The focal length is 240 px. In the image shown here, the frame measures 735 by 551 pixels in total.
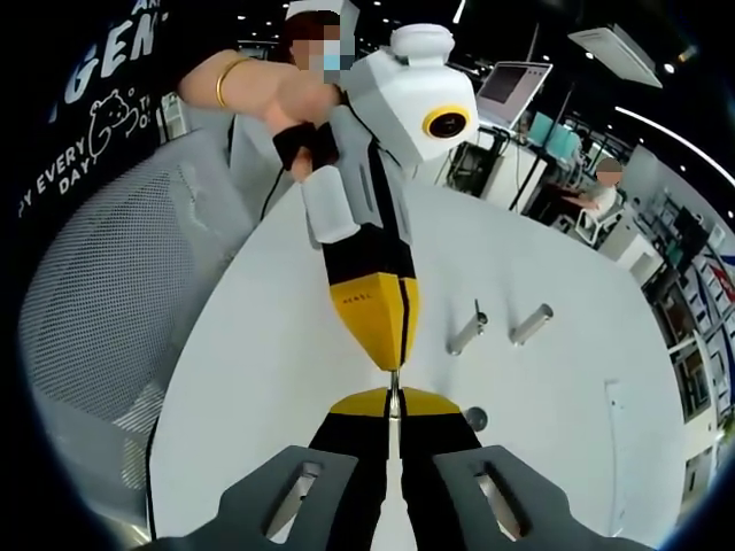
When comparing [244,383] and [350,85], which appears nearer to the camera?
[350,85]

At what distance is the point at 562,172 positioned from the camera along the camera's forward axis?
202.7cm

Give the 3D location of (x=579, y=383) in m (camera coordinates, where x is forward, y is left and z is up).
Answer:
(0.238, -0.278, -0.147)

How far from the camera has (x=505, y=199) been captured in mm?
1846

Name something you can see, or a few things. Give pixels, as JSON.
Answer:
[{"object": "thin cotter pin", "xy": [393, 389]}]

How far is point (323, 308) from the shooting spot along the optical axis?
0.813 feet

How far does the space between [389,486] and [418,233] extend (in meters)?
0.333

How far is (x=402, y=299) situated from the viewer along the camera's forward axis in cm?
12.8

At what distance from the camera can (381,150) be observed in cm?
14.0

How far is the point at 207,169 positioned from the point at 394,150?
0.828 feet

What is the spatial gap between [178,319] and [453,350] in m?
0.313

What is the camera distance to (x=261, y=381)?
0.598ft

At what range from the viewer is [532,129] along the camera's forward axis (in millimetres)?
1273

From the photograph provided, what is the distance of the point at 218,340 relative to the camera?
0.637 feet

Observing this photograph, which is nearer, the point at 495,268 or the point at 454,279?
the point at 454,279

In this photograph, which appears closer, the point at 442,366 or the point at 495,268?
the point at 442,366

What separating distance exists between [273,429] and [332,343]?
10.0 cm

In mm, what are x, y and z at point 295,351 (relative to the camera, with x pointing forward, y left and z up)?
(210, 81, -66)
